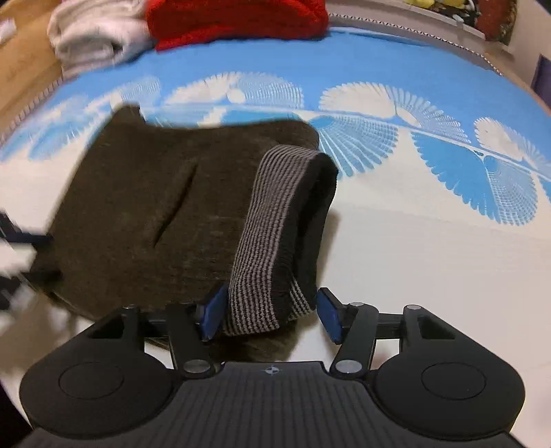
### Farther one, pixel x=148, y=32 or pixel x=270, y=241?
Pixel x=148, y=32.

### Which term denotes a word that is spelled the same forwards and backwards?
Such a word is called a palindrome.

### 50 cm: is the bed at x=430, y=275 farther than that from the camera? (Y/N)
N.

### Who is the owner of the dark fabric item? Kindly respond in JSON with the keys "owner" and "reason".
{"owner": null, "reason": "The photo does not show who owns the dark fabric item, so this cannot be determined."}

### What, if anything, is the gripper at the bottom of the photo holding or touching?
The gripper appears to be touching the lower edge of a dark piece of fabric.

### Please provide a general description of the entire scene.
A dark, crumpled garment or piece of fabric lies on a blue and white patterned sheet, with black gripper fingers reaching toward it from the bottom of the view. Red and pale fabric items rest farther back near the top edge.

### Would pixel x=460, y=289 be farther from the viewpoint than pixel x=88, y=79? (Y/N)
N.

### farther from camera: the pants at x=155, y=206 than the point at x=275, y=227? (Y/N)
Y.

